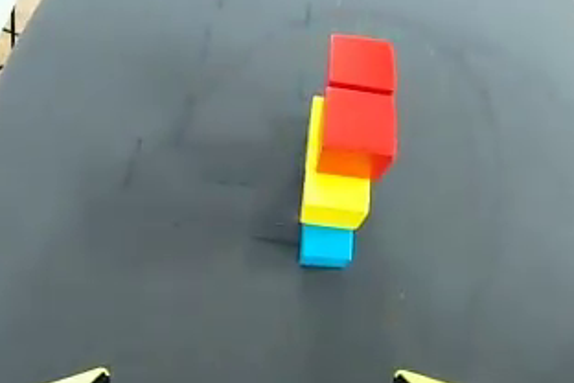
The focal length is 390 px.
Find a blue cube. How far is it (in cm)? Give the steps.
Position in the image: (328, 245)
Edge pixels: (300, 245), (351, 249)
Apparent size = sqrt((351 - 300)^2 + (249 - 245)^2) = 51 px
Real size ≈ 3.2 cm
Distance = focal length * real size / apparent size = 390 * 3.2 / 51 = 24.5 cm
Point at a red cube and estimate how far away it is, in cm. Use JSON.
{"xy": [355, 116], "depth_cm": 15.7}
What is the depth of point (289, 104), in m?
0.290
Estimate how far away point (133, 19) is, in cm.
32.0
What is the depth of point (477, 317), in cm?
24.4
